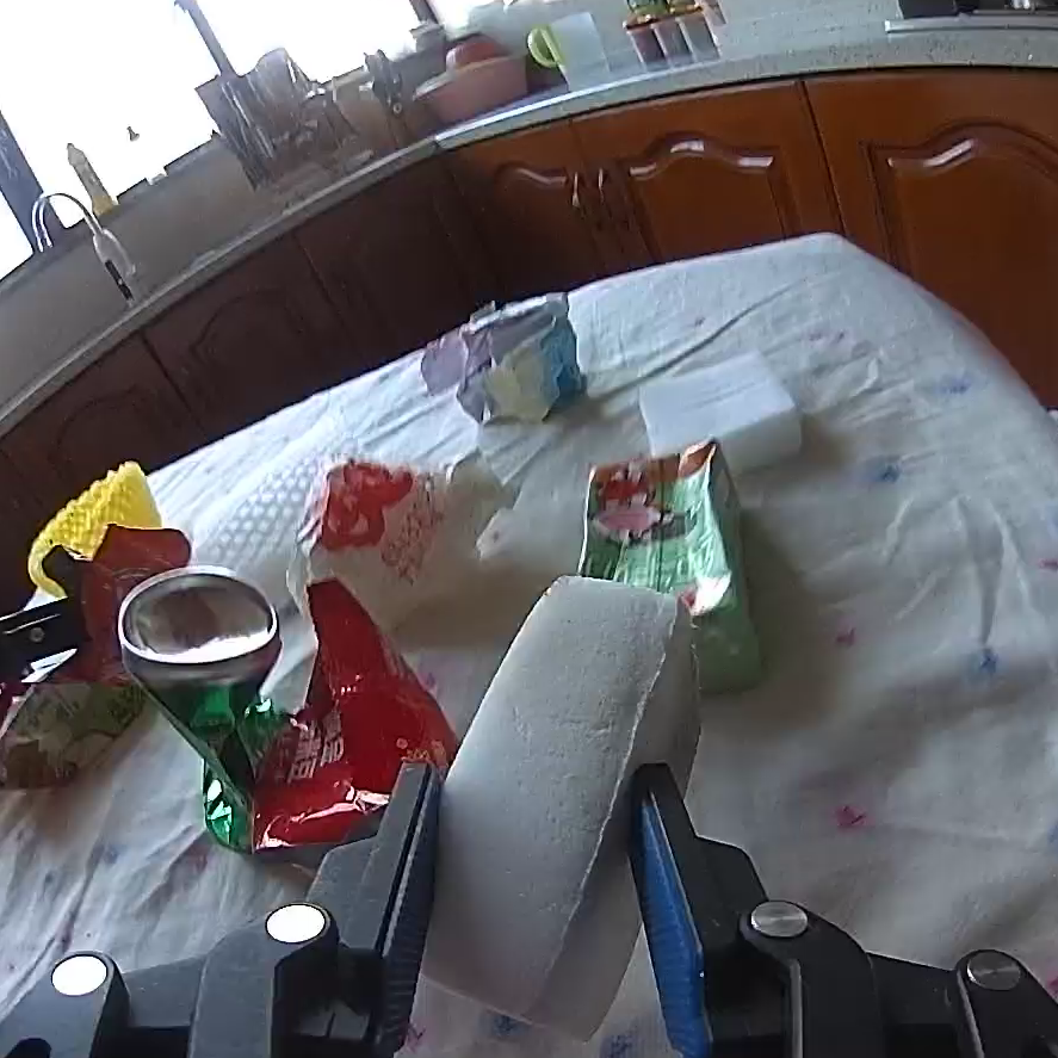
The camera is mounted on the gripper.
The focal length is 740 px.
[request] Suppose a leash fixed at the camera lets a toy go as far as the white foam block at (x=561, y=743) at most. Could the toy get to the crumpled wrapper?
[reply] No.
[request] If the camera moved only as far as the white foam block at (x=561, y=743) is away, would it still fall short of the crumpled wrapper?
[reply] Yes.
